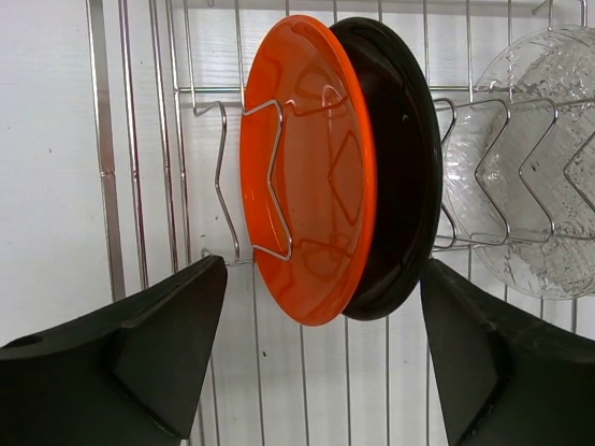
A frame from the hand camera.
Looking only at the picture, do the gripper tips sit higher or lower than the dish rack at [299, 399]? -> Higher.
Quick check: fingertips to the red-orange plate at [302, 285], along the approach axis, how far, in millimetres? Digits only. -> 29
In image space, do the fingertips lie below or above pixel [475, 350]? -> Above.
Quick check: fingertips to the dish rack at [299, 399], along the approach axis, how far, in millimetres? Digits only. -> 13
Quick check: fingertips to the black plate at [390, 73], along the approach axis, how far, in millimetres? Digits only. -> 78
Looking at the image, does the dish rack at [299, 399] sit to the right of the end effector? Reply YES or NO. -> NO.
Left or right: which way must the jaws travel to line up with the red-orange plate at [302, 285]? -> left
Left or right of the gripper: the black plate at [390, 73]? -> right
